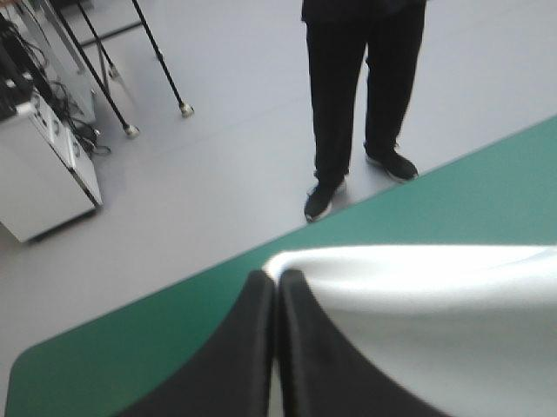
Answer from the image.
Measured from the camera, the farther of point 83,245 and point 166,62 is point 166,62.
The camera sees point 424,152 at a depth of 1.98 meters.
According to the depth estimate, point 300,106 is 2.46 meters from the camera.
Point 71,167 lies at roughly 2.03 meters from the camera.
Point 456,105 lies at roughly 2.16 meters from the camera.
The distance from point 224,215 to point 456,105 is 1.27 meters.
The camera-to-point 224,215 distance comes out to 1.99 meters.
